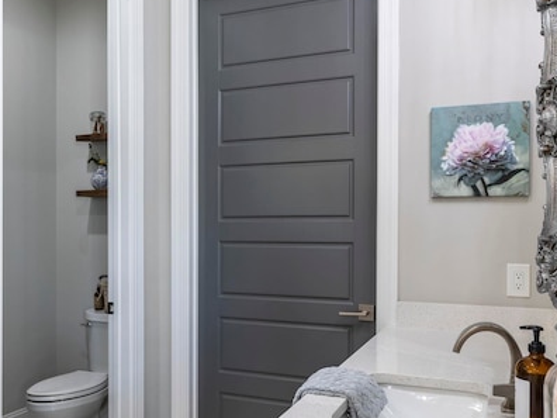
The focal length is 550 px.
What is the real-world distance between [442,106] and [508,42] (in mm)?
309

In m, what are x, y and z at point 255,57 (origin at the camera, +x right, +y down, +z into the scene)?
(-0.11, -0.68, 2.52)

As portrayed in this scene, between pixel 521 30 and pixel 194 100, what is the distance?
1.38m

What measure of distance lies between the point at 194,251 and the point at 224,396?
2.25ft

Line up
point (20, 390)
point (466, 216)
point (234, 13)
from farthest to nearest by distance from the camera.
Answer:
point (20, 390)
point (234, 13)
point (466, 216)

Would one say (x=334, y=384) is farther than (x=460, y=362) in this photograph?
No

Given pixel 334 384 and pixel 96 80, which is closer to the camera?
pixel 334 384

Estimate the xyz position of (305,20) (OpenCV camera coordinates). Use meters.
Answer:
(0.12, -0.81, 2.44)

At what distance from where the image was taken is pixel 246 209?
2513 millimetres

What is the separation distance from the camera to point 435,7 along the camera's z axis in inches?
85.6

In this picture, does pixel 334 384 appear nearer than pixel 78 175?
Yes

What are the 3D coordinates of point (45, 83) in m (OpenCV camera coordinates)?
(-1.43, -0.77, 3.39)

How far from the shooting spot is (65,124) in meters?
3.44

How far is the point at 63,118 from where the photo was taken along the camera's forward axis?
11.3 feet

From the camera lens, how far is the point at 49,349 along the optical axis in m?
3.36

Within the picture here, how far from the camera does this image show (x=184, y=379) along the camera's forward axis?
8.35 feet

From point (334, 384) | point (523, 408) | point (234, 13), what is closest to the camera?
point (523, 408)

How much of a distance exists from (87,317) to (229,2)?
6.14 ft

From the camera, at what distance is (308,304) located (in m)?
2.39

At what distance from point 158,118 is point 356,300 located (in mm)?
1236

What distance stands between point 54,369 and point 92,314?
0.59 m

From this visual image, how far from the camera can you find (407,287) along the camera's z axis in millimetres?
2175

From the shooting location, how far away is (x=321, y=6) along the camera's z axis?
2420 mm
